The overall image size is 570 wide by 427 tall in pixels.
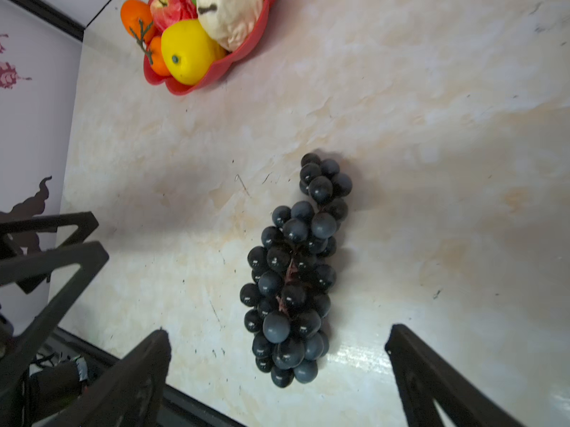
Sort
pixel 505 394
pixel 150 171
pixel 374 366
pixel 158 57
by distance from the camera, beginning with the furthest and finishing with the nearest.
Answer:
pixel 150 171, pixel 158 57, pixel 374 366, pixel 505 394

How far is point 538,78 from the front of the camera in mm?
154

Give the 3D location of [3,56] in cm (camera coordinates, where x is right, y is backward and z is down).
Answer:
(-67.0, -53.7, -34.7)

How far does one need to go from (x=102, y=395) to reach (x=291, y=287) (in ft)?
0.405

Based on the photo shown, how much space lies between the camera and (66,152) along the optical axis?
0.628 metres

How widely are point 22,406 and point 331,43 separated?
56.5 cm

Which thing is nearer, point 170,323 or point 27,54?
point 170,323

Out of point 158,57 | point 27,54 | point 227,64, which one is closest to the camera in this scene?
point 227,64

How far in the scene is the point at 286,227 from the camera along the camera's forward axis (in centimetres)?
17.5

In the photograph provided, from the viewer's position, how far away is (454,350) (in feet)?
0.538

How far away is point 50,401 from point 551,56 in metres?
0.647

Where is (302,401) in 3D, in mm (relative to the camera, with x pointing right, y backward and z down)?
(15, -213, 151)

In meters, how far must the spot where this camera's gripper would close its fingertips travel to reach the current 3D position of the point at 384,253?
0.124

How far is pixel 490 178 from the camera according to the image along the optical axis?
16.2 cm

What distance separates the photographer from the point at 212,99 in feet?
1.039

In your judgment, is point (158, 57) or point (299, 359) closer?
point (299, 359)

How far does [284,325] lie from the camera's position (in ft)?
0.524

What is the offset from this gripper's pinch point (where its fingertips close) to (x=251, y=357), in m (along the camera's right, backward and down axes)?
(-0.033, -0.148, 0.087)

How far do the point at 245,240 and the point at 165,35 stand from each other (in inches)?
8.72

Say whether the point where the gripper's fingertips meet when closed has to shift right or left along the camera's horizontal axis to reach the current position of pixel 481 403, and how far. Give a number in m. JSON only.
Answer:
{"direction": "right", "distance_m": 0.053}

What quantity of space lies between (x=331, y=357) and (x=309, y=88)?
0.764 ft

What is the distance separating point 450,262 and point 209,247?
0.240 metres

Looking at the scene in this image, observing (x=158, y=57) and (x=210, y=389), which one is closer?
(x=210, y=389)

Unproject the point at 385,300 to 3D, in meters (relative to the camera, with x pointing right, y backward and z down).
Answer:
(0.077, -0.187, 0.062)

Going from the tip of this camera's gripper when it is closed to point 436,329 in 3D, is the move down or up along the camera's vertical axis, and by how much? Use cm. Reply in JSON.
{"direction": "down", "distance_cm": 2.7}

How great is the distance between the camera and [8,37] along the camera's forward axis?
1.787 feet

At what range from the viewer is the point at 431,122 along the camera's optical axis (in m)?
0.183
